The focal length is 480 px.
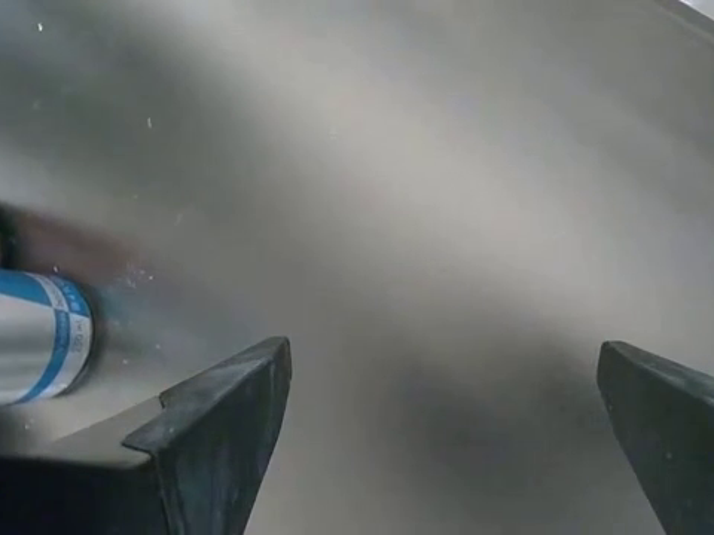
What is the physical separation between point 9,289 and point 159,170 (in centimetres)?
7.1

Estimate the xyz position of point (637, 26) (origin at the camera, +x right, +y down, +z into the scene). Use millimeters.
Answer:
(99, -85, 160)

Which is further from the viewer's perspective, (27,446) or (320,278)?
(27,446)

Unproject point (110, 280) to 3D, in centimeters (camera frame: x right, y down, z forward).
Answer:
(-10.4, 0.5, 21.4)

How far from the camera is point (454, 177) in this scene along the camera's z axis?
17.4cm

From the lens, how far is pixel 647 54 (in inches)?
6.22

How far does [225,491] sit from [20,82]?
0.829 feet

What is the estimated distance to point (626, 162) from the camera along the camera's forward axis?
0.155 m

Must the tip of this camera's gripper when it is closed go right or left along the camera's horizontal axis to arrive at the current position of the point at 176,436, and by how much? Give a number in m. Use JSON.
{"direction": "left", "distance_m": 0.044}

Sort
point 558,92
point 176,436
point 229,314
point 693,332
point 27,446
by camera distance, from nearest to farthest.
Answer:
1. point 176,436
2. point 693,332
3. point 558,92
4. point 229,314
5. point 27,446

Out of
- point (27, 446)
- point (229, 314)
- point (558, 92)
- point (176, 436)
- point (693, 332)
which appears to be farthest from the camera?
point (27, 446)

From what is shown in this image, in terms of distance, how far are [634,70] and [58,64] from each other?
0.252 meters

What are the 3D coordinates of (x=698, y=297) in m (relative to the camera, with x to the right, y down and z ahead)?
(0.109, 0.010, 0.143)

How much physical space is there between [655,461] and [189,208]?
0.608 ft

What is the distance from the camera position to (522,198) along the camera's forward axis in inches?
6.48

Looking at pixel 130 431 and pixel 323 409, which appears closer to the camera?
pixel 130 431

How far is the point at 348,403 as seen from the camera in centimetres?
17.4

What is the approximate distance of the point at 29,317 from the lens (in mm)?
187

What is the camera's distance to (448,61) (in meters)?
0.180

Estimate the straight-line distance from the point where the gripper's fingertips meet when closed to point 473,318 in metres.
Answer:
0.060

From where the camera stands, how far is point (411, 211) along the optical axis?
177 millimetres

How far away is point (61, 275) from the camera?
0.223m

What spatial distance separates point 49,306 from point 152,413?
0.509ft

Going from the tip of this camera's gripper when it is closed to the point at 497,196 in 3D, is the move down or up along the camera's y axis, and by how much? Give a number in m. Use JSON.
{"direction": "up", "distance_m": 0.044}

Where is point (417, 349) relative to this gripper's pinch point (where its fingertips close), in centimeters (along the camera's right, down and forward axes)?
(0.1, 1.0, 6.2)

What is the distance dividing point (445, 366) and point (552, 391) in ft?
0.119

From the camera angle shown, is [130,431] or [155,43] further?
[155,43]
